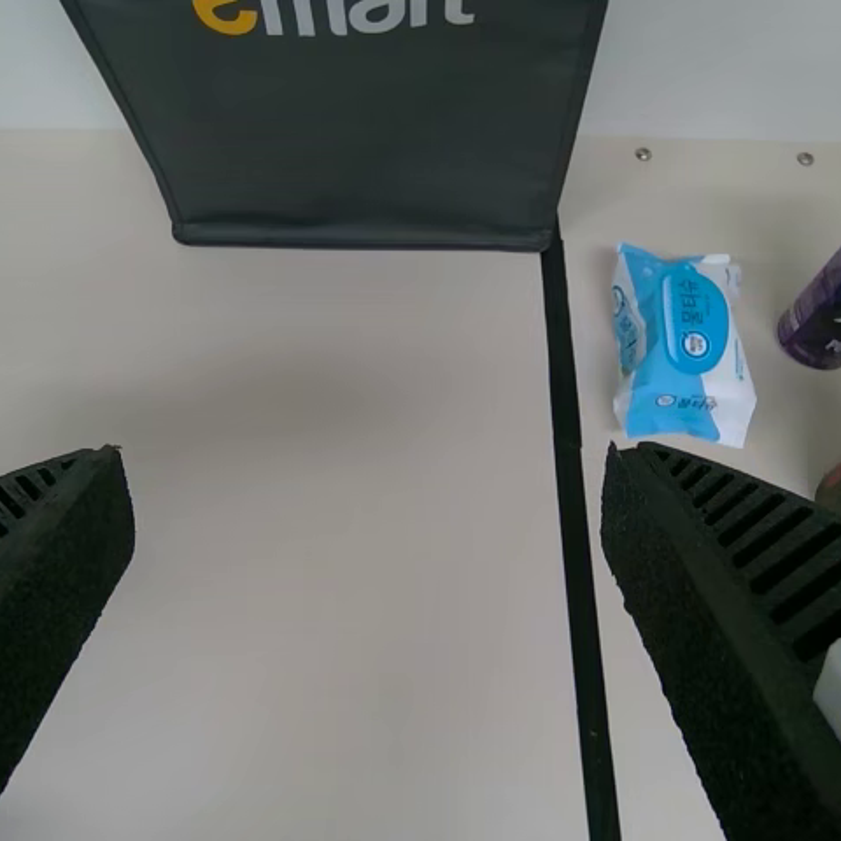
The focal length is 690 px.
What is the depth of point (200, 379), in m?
0.493
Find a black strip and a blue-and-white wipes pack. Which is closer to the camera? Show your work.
Black strip: at (600, 736), depth ~ 39.6 cm
Blue-and-white wipes pack: at (685, 375), depth ~ 44.0 cm
Depths: 39.6 < 44.0
Closer to the camera: black strip
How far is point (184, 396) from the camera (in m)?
0.487
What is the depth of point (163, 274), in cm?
53.2
